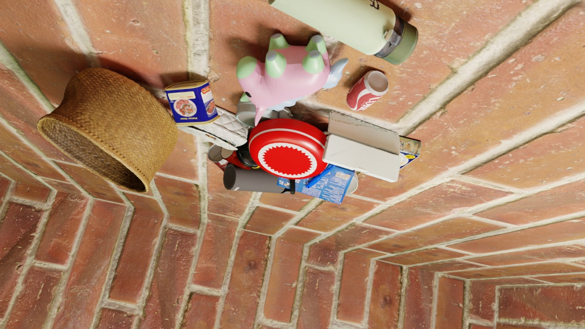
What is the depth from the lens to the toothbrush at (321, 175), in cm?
116.3
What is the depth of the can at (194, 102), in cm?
99.0
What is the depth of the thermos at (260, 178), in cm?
141.2
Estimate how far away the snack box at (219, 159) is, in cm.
138.8
